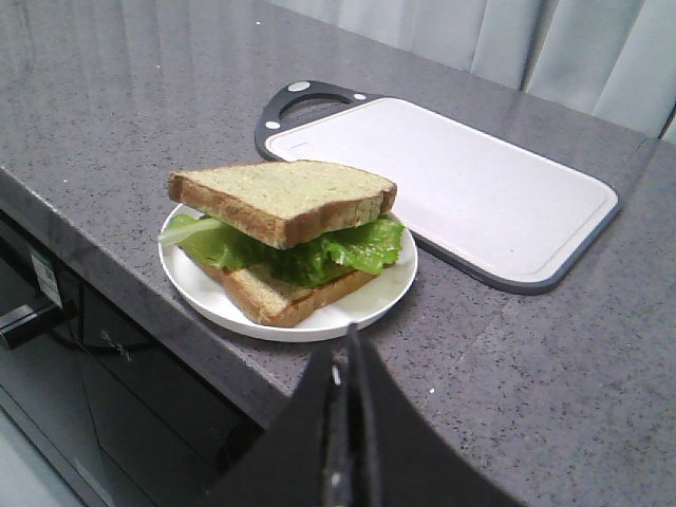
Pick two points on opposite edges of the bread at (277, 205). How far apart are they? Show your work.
Physical span ≈ 13.8 cm
Edge pixels: (194, 208), (393, 201)
Span in pixels = √((393 - 194)² + (208 - 201)²) = 199 px
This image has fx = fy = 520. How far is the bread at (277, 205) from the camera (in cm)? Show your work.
Distance from the camera = focal length × physical span / span in pixels = 520 × 13.8 / 199 = 36.1 cm
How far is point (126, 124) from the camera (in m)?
0.534
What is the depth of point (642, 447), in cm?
29.6
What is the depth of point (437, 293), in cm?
38.2
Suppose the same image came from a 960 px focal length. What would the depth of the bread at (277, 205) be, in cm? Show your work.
Distance from the camera = focal length × physical span / span in pixels = 960 × 13.8 / 199 = 66.6 cm
